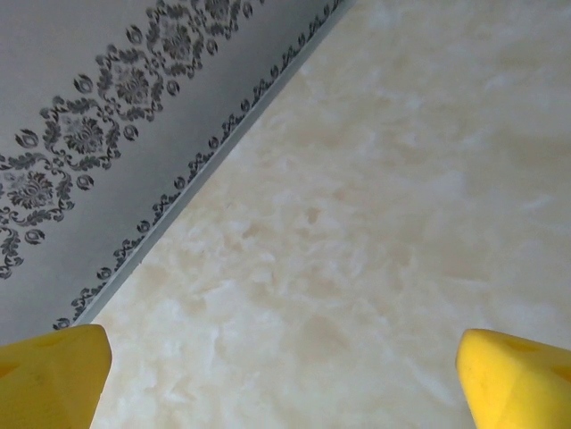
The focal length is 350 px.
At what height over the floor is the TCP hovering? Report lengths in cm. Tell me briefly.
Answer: I'd estimate 11.5 cm.
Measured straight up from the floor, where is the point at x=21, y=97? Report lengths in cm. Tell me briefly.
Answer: Its height is 11.8 cm.
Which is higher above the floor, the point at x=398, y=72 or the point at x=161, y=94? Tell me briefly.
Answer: It's the point at x=161, y=94.
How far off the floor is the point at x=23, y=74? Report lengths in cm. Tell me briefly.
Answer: Its height is 12.7 cm.
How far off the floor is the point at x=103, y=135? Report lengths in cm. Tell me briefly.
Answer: It's 5.8 cm up.
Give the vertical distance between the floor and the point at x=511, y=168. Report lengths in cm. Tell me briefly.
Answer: Its height is 0.0 cm.
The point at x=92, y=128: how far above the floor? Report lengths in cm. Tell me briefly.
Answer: It's 6.9 cm up.
